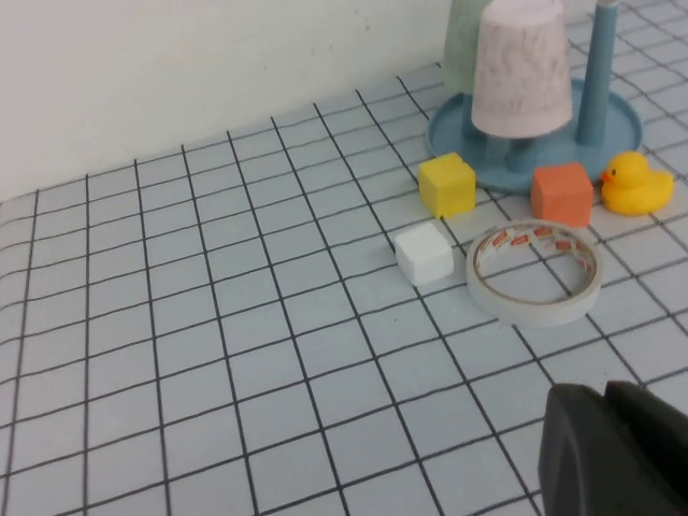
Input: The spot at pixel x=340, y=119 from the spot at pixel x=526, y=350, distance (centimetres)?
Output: Roughly 33.2 centimetres.
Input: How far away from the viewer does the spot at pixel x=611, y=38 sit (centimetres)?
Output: Looks like 51.8 centimetres.
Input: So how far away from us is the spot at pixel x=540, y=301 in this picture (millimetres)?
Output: Roughly 447 millimetres.
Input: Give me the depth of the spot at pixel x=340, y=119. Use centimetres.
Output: The depth is 65.5 centimetres.
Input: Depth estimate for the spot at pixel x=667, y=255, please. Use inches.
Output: Depth: 18.4 inches.
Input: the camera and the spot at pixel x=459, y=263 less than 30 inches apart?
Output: yes
